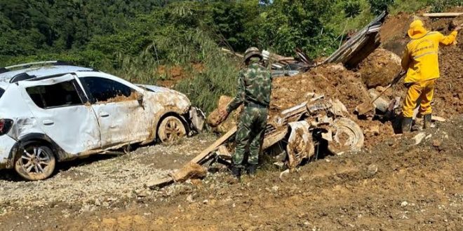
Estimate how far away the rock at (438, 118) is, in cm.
722.3
